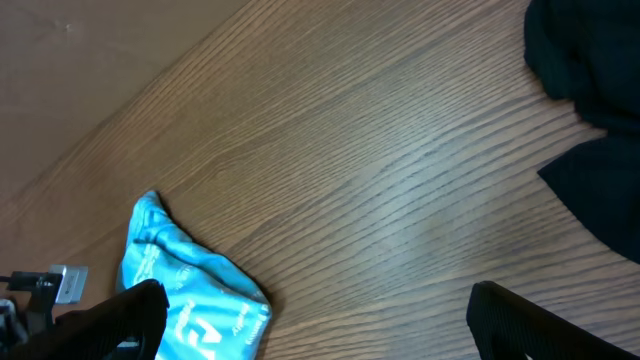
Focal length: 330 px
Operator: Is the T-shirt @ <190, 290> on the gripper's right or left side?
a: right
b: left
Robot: b
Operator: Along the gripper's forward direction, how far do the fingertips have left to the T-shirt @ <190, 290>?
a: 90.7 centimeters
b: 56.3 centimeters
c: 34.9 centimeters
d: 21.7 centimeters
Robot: d
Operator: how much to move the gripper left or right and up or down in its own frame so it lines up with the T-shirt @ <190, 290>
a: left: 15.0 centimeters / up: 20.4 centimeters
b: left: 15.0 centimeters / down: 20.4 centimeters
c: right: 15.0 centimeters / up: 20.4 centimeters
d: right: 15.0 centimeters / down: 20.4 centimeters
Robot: b
